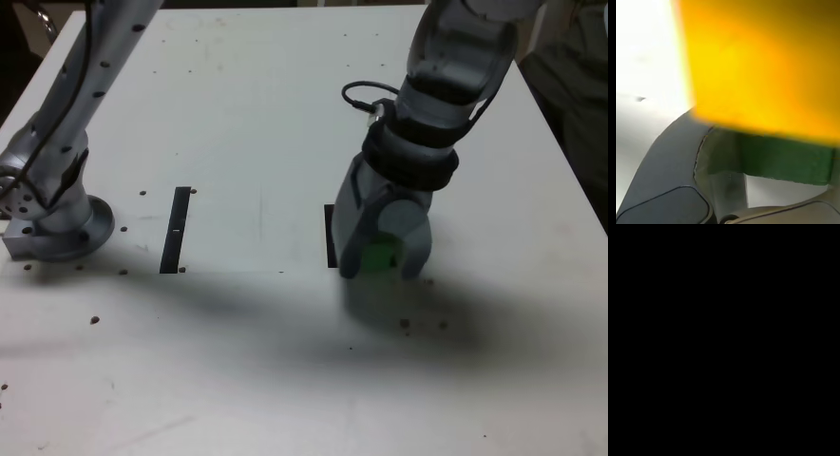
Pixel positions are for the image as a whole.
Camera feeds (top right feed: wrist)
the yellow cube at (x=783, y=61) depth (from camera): 0.050 m
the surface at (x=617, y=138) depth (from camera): 0.221 m
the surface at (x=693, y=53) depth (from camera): 0.054 m
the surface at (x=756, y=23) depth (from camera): 0.048 m
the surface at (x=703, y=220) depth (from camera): 0.066 m
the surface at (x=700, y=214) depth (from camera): 0.067 m
